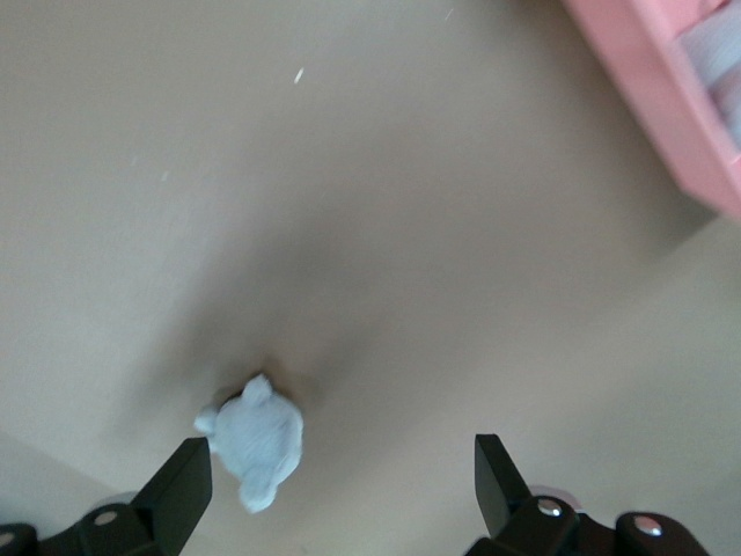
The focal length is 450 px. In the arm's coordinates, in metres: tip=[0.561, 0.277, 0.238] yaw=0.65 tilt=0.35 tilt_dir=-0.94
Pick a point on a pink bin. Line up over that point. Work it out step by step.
Pink bin: pixel (651, 95)
Going straight down, the gripper lands at: (357, 223)
Gap right in the picture: about 0.199 m
Gap up in the picture: about 0.101 m
Picture right, in the arm's axes = (cos(yaw), sin(yaw)) = (cos(0.65), sin(0.65)) = (0.796, 0.605)
Picture up, in the arm's axes = (-sin(yaw), cos(yaw)) = (-0.605, 0.796)
Move = gap right * picture right + gap up * picture up = 0.199 * (0.796, 0.605) + 0.101 * (-0.605, 0.796) = (0.097, 0.201) m
New position = tip + move = (0.561, 0.277) + (0.097, 0.201) = (0.658, 0.478) m
Distance to move = sqrt(0.097^2 + 0.201^2) = 0.223 m
Lined up already (within 0.02 m)? 0.223 >= 0.02, so no
